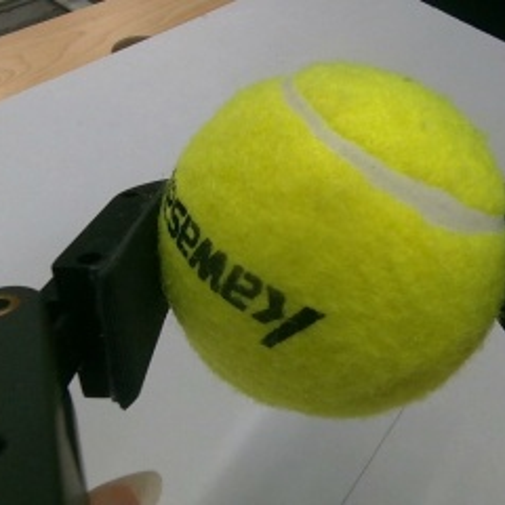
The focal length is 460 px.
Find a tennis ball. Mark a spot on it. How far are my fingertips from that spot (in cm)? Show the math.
Where the fingertips would meet: pixel (316, 232), depth ≈ 10.8 cm
Tennis ball: pixel (335, 236), depth ≈ 7.0 cm
Ahead = object depth − fingertip depth = 7.0 − 10.8 = -3.8 cm
Right of the fingertips ≈ 0.1 cm
Down from the fingertips ≈ 0.2 cm
Distance = √(ahead² + right² + down²) = √((-3.8)² + 0.1² + 0.2²) = 3.8 cm
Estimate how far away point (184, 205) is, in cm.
8.4
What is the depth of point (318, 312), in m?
0.073
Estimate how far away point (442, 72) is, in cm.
38.9
